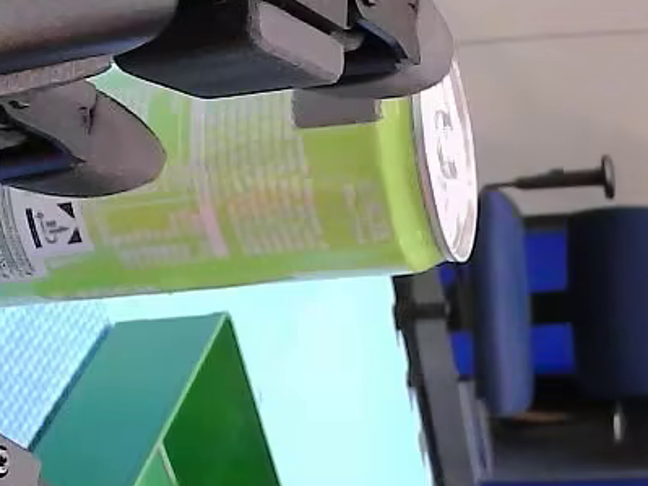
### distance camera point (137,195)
Its depth is about 0.234m.

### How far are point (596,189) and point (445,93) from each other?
The distance is about 2.474m.

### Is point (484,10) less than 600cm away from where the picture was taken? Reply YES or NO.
YES

